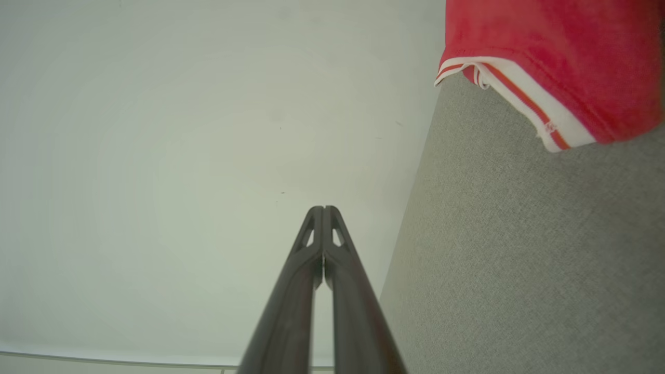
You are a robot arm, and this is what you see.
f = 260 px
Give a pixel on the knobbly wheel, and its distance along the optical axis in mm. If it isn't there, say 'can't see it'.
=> can't see it
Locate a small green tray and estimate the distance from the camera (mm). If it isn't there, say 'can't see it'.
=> can't see it
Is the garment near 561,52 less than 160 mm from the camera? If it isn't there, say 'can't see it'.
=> Yep.
